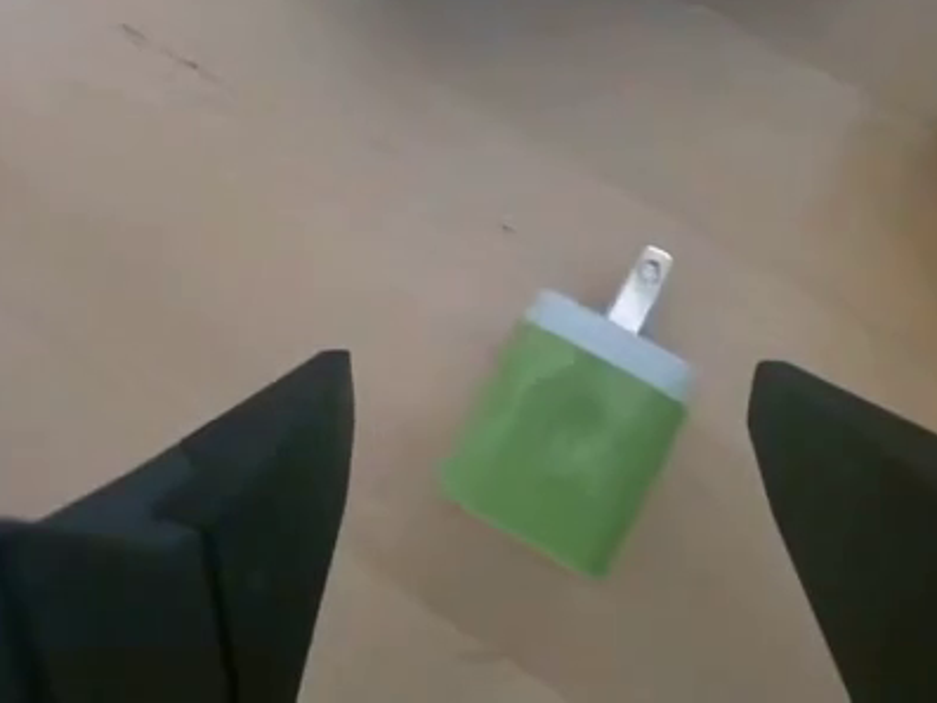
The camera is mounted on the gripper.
Question: How far apart are the jaw tips and the green plug?
Answer: 1.6 centimeters

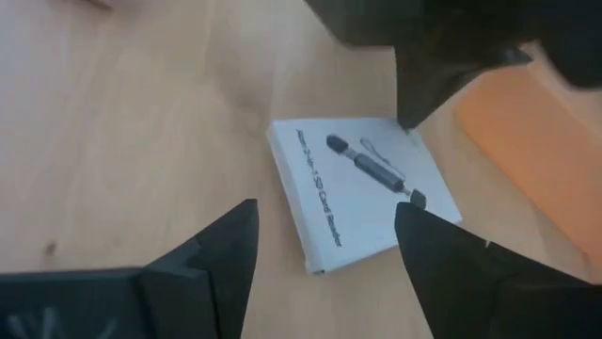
Question: How far apart are the jaw tips and the box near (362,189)?
Answer: 7.5 centimeters

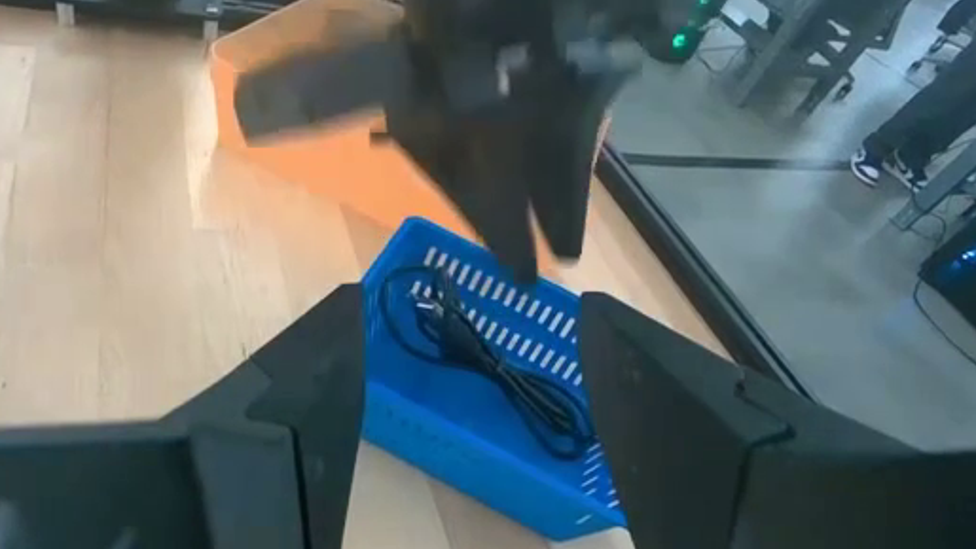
Question: How far apart are the jaw tips and the blue bin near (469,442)?
Answer: 15.6 centimeters

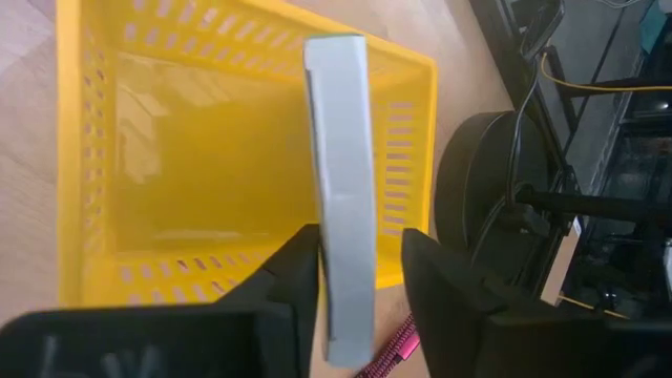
Question: How far apart are the jaw tips and the white card?
Answer: 3.3 centimeters

